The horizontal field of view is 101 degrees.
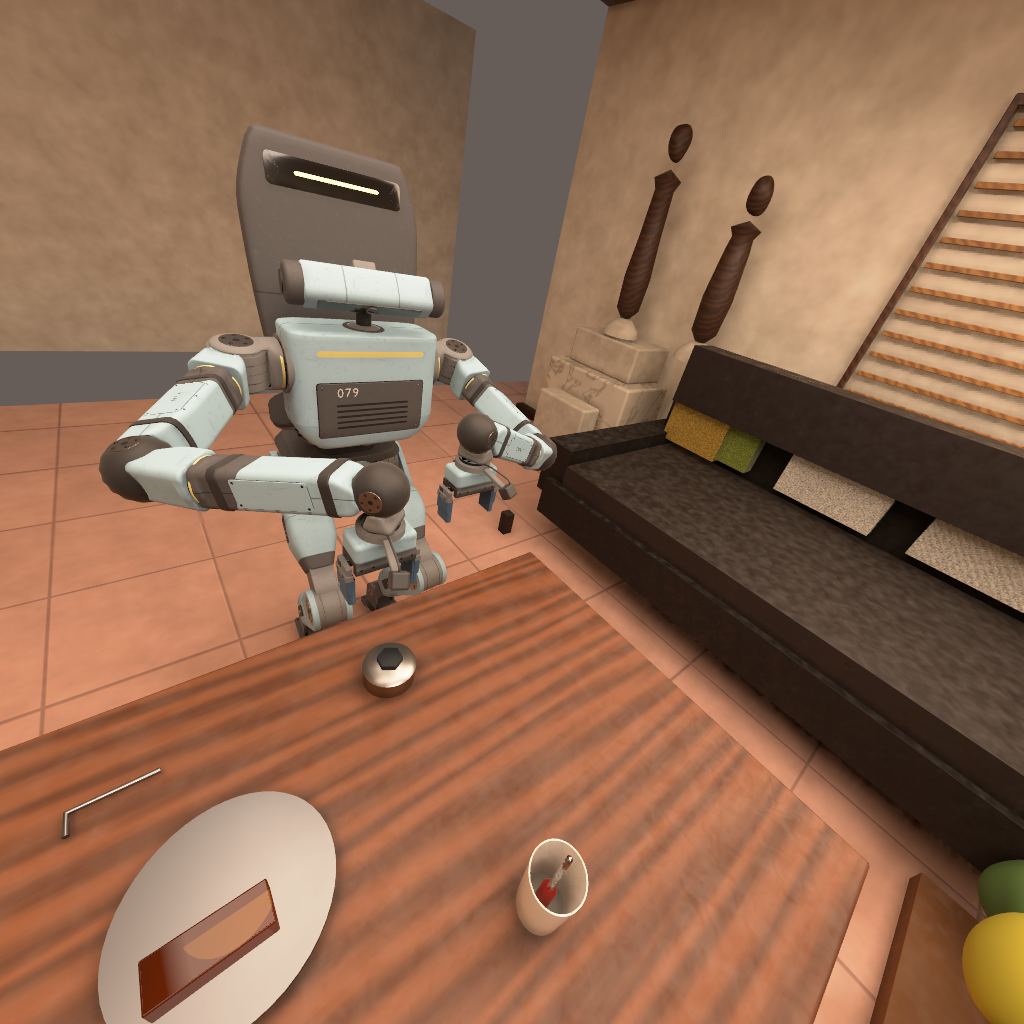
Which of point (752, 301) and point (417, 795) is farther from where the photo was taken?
point (752, 301)

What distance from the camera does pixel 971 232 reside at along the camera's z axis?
1.93 m

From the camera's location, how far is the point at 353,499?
55.5 cm

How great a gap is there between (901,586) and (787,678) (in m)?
0.83

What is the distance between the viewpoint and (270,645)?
1.69 meters

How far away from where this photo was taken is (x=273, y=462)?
58.9 cm

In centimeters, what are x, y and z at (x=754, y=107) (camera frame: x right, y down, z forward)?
(140.3, -234.1, 243.5)

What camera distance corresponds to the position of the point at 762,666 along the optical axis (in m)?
1.64

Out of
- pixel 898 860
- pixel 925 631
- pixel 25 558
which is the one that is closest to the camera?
pixel 898 860

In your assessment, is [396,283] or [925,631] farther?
[925,631]

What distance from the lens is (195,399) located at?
0.75m

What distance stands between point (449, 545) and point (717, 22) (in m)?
3.46

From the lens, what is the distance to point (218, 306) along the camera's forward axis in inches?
159.63

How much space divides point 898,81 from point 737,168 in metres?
0.73

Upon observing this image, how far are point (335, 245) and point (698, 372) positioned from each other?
2139 millimetres

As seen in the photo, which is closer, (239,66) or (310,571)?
(310,571)

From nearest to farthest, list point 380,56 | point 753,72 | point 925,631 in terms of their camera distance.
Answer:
point 925,631
point 753,72
point 380,56

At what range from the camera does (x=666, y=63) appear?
273.5cm

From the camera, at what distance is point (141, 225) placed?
347.2 centimetres

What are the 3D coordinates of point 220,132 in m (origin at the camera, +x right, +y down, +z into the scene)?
(-2.402, -3.127, 3.466)

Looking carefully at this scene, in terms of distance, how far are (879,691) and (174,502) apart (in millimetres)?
1975

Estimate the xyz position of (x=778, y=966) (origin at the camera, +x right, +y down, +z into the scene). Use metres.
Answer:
(0.364, 0.621, 0.575)

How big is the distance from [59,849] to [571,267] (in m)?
4.18
